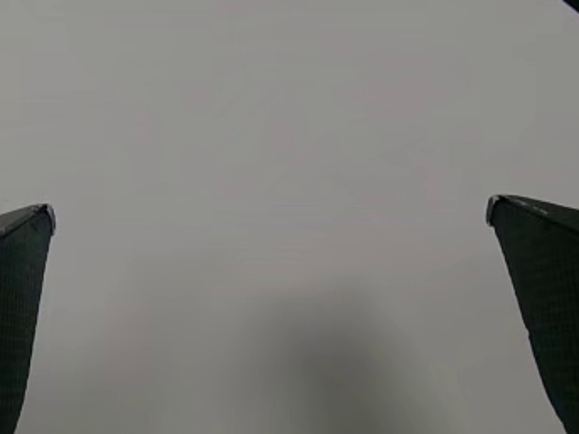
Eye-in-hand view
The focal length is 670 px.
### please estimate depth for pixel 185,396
13.0 centimeters

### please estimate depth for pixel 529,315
10.1 centimeters

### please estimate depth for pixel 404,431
13.1 centimeters

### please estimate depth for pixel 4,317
7.9 centimeters

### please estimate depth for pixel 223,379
13.5 centimeters

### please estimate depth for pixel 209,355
13.7 centimeters

